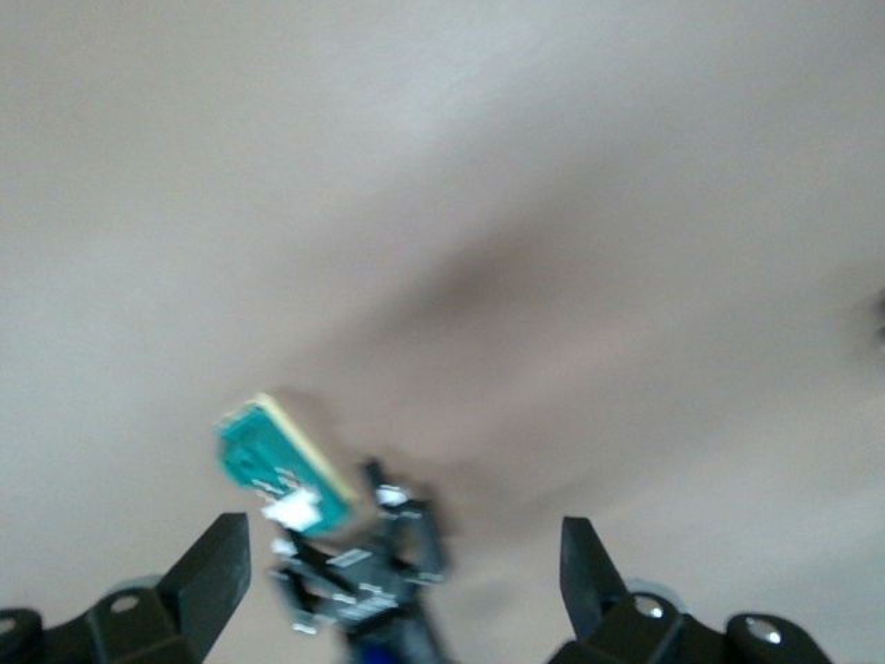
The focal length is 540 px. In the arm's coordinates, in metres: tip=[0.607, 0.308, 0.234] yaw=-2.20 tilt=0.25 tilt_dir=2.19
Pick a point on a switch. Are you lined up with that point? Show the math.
Switch: at (278, 464)
Spot straight below the gripper: (454, 301)
Error right in the image ≈ -0.129 m
Error up in the image ≈ -0.116 m
Image right, in the arm's axes = (cos(yaw), sin(yaw)) = (cos(-2.20), sin(-2.20)) = (-0.589, -0.808)
Image up, in the arm's axes = (-sin(yaw), cos(yaw)) = (0.808, -0.589)
Move = error right × image right + error up × image up = -0.129 × (-0.589, -0.808) + (-0.116) × (0.808, -0.589) = (-0.018, 0.173) m
Goal = tip + move = (0.607, 0.308) + (-0.018, 0.173) = (0.589, 0.481) m
Length of the move = √((-0.018)² + 0.173²) = 0.174 m
Lined up (within 0.02 m)? 0.174 ≥ 0.02, so no
